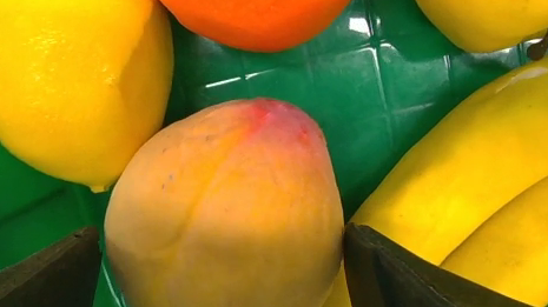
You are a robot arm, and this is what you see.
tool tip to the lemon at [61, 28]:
3.1 inches
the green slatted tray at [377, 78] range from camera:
7.0 inches
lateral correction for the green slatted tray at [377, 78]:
Right
